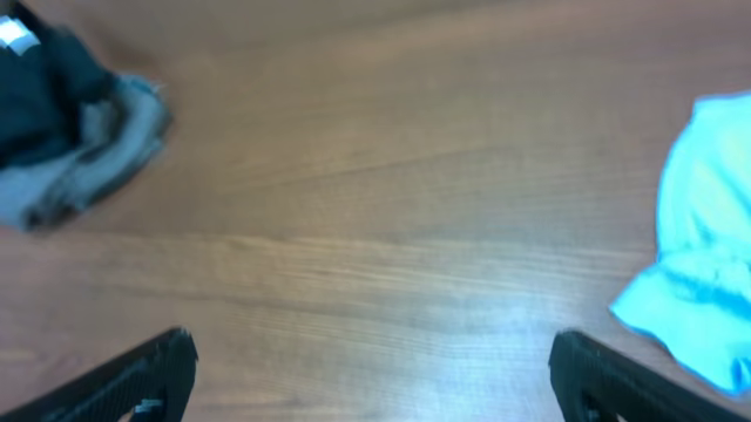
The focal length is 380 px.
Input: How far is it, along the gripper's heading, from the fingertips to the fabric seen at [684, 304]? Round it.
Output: Around 0.16 m to go.
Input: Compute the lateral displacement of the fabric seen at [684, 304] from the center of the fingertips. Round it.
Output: It comes to 0.24 m to the right.
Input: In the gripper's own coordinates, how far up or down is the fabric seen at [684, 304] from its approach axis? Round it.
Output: Shift 0.11 m down.
